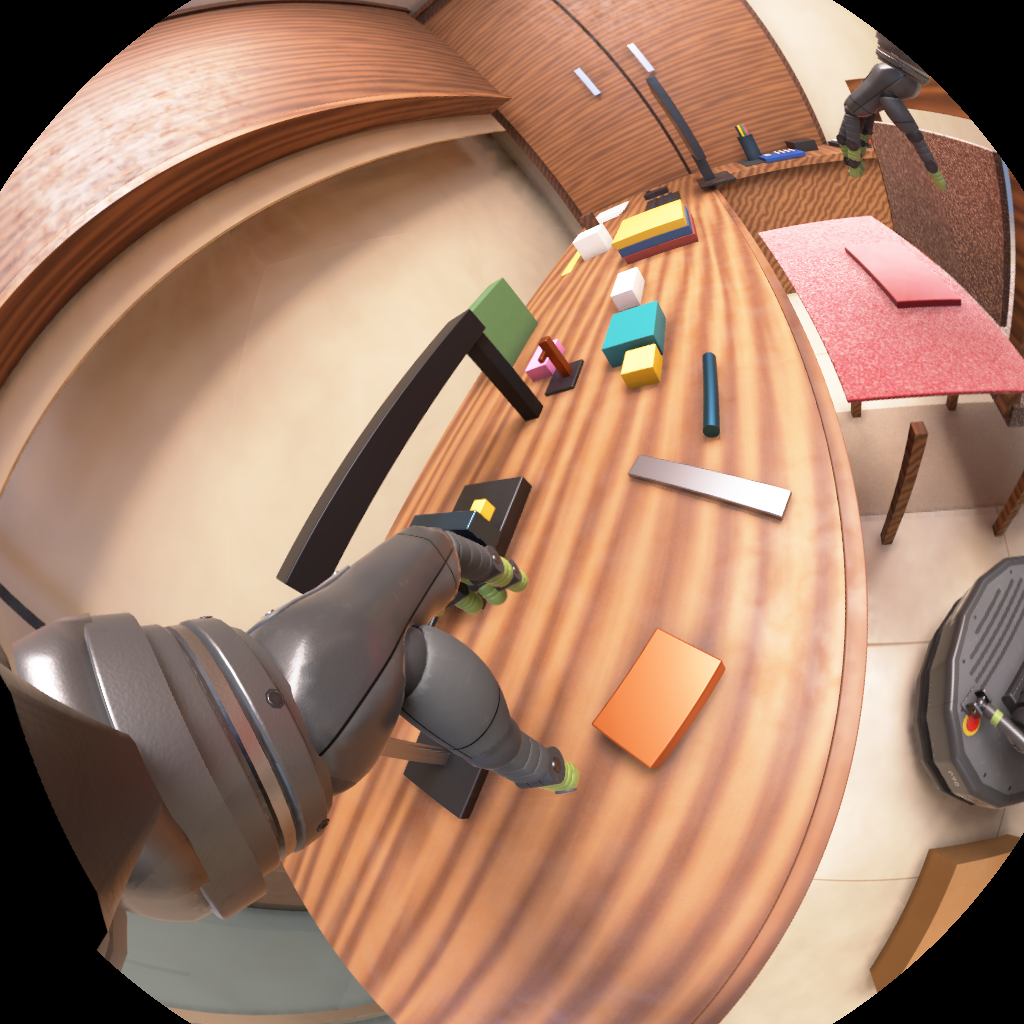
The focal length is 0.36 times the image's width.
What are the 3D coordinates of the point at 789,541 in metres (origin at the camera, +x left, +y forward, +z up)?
(-0.231, 0.241, -0.025)

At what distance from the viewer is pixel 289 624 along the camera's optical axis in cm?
6.9

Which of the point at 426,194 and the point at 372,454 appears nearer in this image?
the point at 372,454

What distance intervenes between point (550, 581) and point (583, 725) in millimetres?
158

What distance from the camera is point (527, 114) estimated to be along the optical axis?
118.0 centimetres

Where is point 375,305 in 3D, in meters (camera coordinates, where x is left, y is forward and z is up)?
(0.478, 1.073, 0.723)

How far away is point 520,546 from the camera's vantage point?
1.448 ft

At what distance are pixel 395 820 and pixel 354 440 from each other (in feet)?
3.26

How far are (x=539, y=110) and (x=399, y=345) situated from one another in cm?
176.6

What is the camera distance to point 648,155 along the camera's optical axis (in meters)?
1.22

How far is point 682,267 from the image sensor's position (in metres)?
0.61

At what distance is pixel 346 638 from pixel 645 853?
0.28 metres

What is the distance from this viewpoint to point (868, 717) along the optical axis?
0.46m

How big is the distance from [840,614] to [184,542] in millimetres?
1155

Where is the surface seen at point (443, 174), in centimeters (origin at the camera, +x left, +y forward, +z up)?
(35.4, 128.4, 174.2)

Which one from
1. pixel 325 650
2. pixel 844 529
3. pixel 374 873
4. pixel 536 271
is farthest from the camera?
pixel 536 271

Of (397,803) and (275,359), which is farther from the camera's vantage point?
(275,359)

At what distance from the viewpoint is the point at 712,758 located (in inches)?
7.48

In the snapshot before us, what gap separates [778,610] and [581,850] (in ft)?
0.80

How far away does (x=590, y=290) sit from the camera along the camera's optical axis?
817 millimetres

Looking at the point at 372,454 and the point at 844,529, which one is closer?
the point at 844,529

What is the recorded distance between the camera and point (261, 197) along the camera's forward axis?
1.623ft

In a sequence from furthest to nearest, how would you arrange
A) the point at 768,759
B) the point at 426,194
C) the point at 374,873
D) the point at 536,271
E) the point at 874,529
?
1. the point at 536,271
2. the point at 426,194
3. the point at 874,529
4. the point at 374,873
5. the point at 768,759
